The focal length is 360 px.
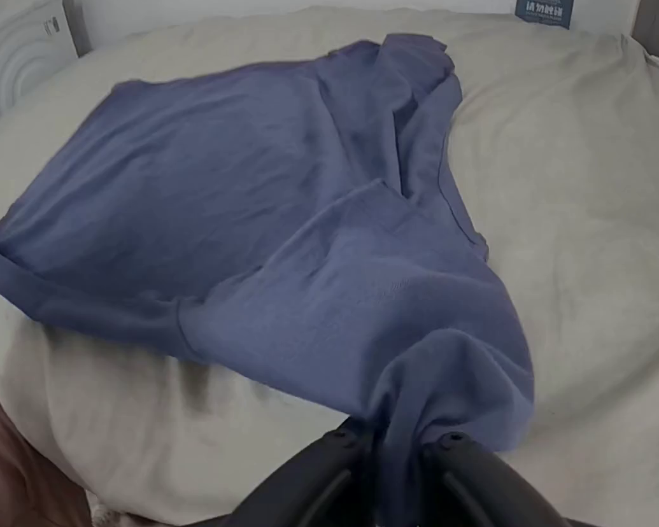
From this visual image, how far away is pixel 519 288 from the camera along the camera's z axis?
8.47 inches

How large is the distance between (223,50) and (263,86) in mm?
329

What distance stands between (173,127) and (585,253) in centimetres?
47.7

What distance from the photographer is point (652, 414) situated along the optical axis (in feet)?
0.452

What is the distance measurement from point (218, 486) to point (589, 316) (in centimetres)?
24.7

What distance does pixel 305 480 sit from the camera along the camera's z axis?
0.073 m

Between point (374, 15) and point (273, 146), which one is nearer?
point (273, 146)

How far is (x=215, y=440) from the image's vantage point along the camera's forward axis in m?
0.191

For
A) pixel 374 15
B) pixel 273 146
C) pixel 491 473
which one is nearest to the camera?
pixel 491 473

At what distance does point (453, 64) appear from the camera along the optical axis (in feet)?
1.423

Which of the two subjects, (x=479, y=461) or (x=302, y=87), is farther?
(x=302, y=87)

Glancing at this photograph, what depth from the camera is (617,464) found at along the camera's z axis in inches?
5.10

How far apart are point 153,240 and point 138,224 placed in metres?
0.036

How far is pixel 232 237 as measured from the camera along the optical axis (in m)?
0.288

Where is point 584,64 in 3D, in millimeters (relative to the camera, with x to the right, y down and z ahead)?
(416, -347, 444)

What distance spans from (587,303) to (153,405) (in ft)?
0.959

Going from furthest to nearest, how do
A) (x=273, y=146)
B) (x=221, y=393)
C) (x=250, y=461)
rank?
(x=273, y=146) → (x=221, y=393) → (x=250, y=461)

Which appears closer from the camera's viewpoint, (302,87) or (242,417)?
(242,417)

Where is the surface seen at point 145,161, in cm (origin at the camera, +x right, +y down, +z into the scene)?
(-22.4, -11.8, 39.3)

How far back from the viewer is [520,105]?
0.359 m

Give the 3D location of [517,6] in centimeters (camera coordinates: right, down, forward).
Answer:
(52.1, -78.1, 79.4)

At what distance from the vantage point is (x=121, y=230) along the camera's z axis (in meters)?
0.318

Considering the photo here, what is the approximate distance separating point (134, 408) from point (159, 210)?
18.7cm
